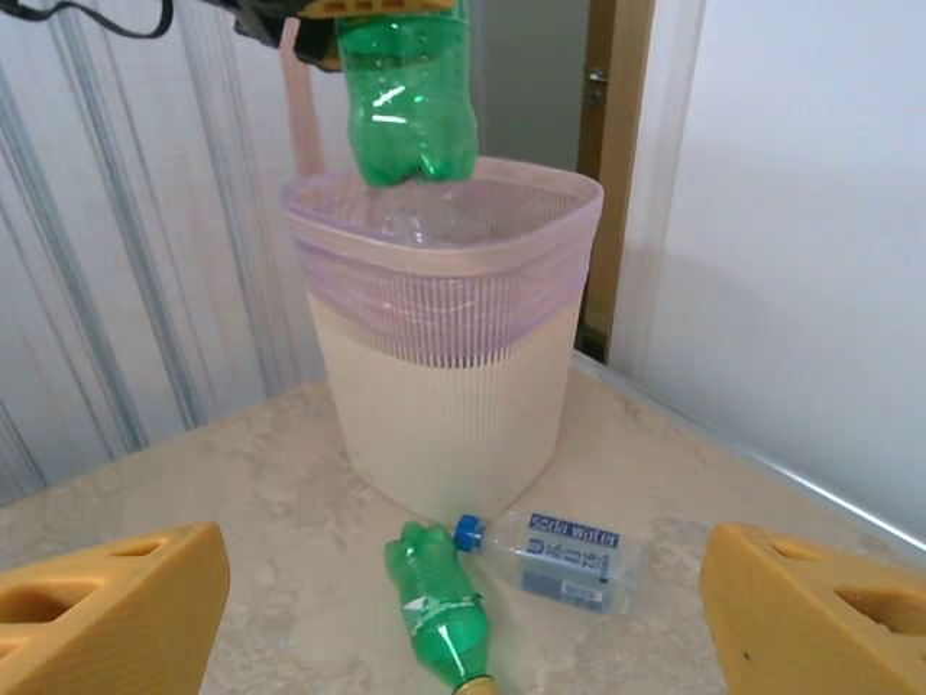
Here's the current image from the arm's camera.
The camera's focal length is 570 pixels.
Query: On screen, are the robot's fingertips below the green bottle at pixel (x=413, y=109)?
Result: Yes.
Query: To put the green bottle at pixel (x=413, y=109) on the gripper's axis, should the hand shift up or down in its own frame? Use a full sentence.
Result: In the gripper's frame, pointing straight at the green bottle at pixel (x=413, y=109) requires the gripper to move up.
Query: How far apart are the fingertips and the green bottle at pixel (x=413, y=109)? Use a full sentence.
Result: The distance from the fingertips to the green bottle at pixel (x=413, y=109) is 8.3 inches.
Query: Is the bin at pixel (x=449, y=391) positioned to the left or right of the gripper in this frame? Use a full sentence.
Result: The side of the gripper that the bin at pixel (x=449, y=391) is on is the left.
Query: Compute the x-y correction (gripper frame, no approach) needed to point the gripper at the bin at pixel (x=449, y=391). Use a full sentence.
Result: To line the gripper up with the bin at pixel (x=449, y=391) in its own frame, it should move 0.5 inches to the left and 6.7 inches down.
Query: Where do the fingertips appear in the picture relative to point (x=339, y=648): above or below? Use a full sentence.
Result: In the picture, the fingertips are above point (x=339, y=648).
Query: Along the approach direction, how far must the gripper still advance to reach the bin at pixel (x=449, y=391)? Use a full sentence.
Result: The remaining forward travel before the fingers are even with the bin at pixel (x=449, y=391) is 12.8 inches.
